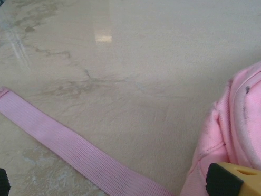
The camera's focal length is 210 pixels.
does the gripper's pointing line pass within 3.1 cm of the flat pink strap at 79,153 no
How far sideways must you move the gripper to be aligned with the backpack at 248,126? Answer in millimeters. 74 mm right
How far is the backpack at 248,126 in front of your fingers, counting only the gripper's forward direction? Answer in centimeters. 2.0 cm
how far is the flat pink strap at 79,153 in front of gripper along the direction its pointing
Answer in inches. 2.8 in
